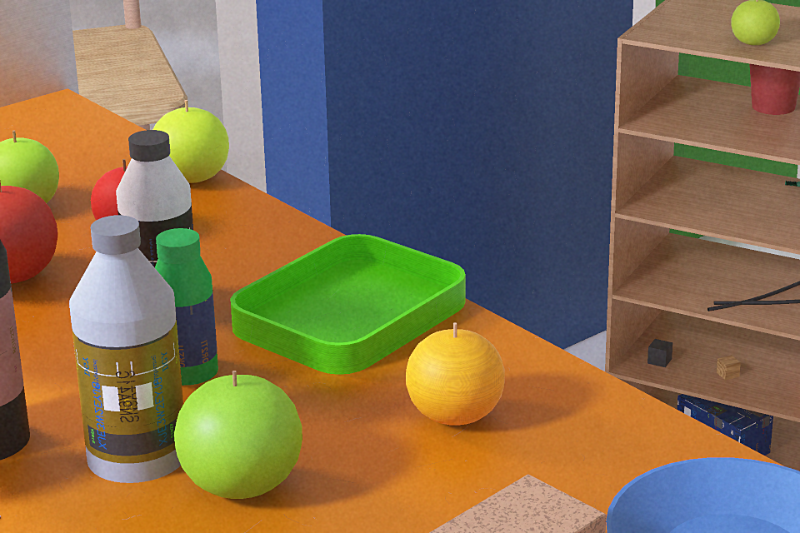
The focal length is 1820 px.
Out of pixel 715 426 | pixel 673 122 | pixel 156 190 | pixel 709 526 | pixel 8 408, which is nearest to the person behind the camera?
pixel 709 526

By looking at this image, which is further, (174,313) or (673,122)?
(673,122)

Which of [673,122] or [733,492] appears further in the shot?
[673,122]

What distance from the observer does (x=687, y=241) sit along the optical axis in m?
2.85

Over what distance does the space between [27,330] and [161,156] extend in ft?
0.56

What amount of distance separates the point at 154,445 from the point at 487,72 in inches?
65.32

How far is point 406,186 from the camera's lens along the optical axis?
8.947 feet

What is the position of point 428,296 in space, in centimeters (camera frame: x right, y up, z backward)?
(2.2, -2.3, -139.9)

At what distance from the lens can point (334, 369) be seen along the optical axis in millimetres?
1300

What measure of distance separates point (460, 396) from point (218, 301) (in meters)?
0.28

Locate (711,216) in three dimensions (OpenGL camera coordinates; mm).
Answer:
(449, 73, -2625)

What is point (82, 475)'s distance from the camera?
1191 mm

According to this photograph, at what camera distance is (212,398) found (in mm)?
1134

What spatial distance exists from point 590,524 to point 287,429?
0.686 feet

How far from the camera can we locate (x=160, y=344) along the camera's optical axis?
114.8cm

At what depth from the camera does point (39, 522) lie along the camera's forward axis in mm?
1143

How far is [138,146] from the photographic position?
52.48 inches
